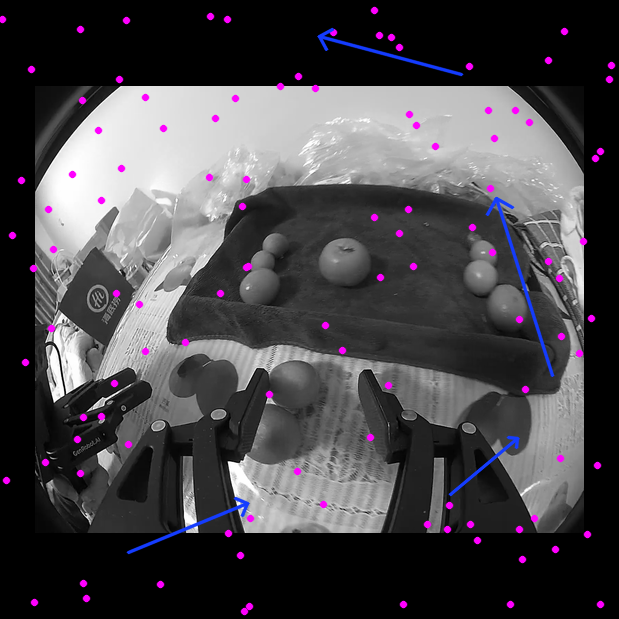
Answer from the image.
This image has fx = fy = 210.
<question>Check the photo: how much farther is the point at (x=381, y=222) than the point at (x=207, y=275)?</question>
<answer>Something like 44 millimetres.</answer>
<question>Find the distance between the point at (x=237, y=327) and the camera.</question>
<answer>It's 158 millimetres away.</answer>
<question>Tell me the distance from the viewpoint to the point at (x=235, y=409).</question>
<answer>The camera is 78 millimetres from the point at (x=235, y=409).</answer>
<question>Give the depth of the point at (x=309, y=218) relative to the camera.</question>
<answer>Around 253 millimetres.</answer>
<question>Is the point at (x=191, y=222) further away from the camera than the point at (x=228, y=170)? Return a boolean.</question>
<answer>true</answer>
